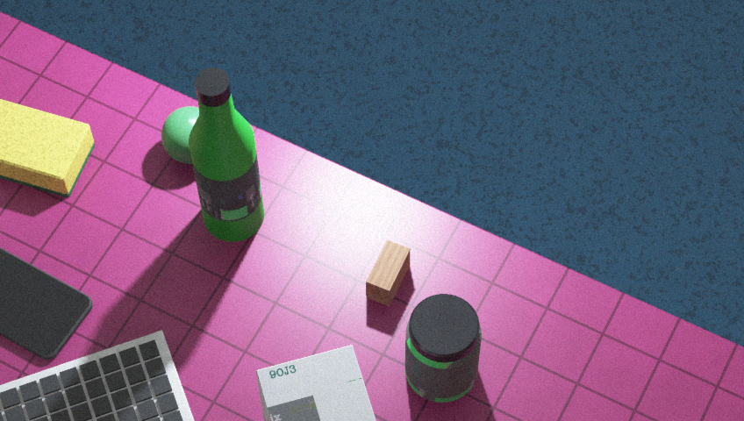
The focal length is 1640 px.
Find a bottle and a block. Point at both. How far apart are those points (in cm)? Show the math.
Bottle: at (225, 161), depth ≈ 147.0 cm
Block: at (388, 273), depth ≈ 153.8 cm
Offset in the image plane ≈ 17.9 cm
Depth offset = 153.8 - 147.0 = 6.8 cm
Total distance = √(offset in the image plane² + depth offset²) = √(17.9² + 6.8²) = 19.1 cm
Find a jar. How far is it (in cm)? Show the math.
Position in the image: (442, 347)
Edges: (405, 348), (480, 348)
Size in the image = 480 - 405 = 75 px
Physical size ≈ 6.6 cm
Depth = focal length · physical size / size in the image = 1640 · 6.6 / 75 = 144.3 cm
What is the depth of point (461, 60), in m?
2.67
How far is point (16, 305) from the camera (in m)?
1.55
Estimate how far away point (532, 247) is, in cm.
249.3
